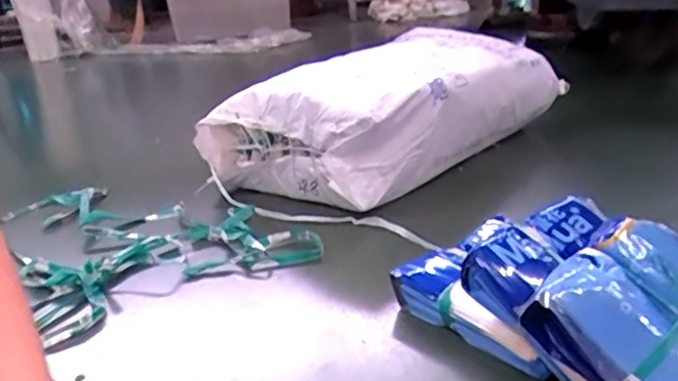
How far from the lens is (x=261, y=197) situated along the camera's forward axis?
3.791ft

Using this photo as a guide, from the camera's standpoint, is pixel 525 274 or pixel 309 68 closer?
pixel 525 274

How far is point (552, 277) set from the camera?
0.582m

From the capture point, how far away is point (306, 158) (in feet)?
3.449

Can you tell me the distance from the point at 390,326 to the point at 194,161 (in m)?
2.116

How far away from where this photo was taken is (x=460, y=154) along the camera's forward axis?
115.4 cm

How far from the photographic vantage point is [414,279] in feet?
2.487

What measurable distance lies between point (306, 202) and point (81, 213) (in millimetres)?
401

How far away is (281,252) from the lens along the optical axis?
3.170 ft

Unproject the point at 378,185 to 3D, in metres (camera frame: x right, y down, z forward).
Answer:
(0.068, -0.008, 1.044)

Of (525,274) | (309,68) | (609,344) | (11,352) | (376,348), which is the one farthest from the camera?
(309,68)

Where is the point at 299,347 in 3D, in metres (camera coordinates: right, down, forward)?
(-0.048, 0.192, 0.740)

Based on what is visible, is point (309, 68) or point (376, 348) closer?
point (376, 348)

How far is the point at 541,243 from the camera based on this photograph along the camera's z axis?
69.1cm

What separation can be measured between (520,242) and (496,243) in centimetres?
2.8

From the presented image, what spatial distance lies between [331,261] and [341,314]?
14.1 cm

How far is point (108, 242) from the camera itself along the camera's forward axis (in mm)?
1023

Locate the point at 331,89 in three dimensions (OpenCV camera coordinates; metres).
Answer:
(-0.014, -0.185, 1.111)

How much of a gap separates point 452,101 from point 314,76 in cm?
26.9

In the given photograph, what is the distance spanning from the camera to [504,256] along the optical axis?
648 mm

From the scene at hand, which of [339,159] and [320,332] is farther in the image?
[339,159]

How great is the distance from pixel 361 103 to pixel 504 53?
1.194ft

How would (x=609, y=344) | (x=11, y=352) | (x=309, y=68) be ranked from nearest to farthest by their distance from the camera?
(x=11, y=352), (x=609, y=344), (x=309, y=68)
